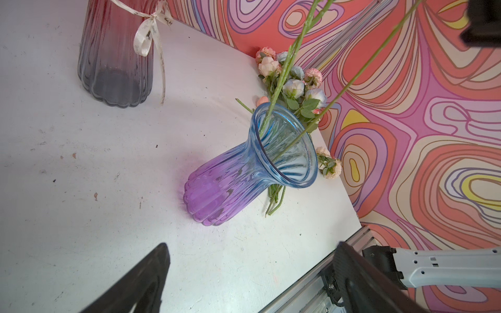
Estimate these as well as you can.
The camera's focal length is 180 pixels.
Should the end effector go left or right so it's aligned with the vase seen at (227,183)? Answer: Left, I think.
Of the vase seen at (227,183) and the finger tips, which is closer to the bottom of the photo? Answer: The finger tips are nearer the bottom of the photo than the vase seen at (227,183).
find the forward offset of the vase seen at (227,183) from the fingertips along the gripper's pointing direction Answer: The vase seen at (227,183): 13.3cm.
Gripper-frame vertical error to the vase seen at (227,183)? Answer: Go 5.1cm down.
